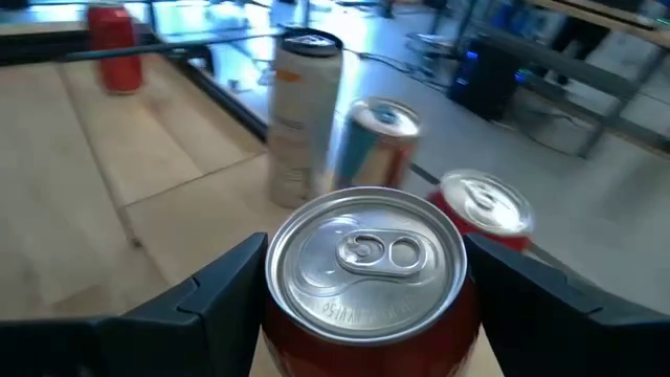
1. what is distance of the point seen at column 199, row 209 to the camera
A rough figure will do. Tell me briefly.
33 centimeters.
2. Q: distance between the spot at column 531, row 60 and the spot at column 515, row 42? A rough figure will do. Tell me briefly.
My estimate is 21 centimeters.
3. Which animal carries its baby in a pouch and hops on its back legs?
a kangaroo
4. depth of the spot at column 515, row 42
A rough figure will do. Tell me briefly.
Maybe 264 centimeters.
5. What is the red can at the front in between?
the two black gripper fingers
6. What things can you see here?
drink cans, a wooden tabletop, black gripper fingers, cables
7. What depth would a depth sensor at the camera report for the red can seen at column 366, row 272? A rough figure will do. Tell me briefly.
9 centimeters from the camera.
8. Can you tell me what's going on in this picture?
A black gripper is around a red can with a silver top, with more cans standing behind it on a wooden surface.
